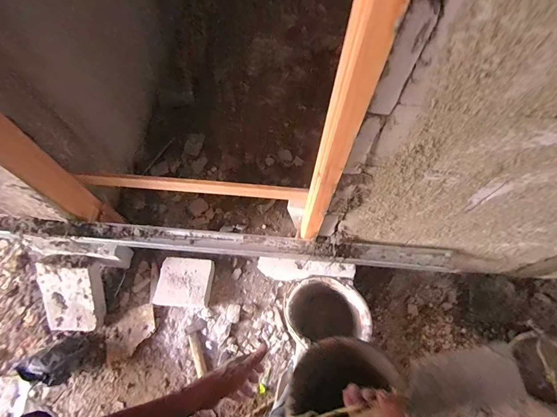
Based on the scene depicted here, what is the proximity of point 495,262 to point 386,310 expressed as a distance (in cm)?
45.7

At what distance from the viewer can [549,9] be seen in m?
0.37

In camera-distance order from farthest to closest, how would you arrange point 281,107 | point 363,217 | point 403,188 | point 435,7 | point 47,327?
point 281,107
point 47,327
point 363,217
point 403,188
point 435,7

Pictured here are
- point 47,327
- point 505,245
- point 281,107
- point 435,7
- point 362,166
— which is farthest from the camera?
point 281,107

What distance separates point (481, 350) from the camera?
1.24 meters

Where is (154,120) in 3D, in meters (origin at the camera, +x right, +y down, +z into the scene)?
(-0.587, -0.418, 1.534)

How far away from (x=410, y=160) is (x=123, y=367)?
1231 millimetres

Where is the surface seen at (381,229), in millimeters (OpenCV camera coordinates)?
(333, 66, 1011)

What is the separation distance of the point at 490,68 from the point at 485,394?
4.088 feet

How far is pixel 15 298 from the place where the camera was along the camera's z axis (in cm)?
127.5

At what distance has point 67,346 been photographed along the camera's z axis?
111.8 cm

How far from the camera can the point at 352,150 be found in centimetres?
65.4

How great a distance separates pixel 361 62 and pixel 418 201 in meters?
0.51

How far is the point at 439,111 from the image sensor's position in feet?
1.77

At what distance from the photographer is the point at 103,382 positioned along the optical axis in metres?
1.18

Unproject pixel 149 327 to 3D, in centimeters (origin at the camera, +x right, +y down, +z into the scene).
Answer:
(-49.9, 46.5, 125.6)

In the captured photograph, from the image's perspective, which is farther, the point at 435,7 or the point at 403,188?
the point at 403,188

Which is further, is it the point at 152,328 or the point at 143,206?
the point at 143,206

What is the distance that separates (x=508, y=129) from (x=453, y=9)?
0.29 m

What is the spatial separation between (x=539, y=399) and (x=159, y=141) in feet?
6.20

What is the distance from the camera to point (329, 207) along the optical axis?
34.52 inches

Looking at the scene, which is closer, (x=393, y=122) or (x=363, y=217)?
(x=393, y=122)

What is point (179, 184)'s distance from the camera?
3.502 feet
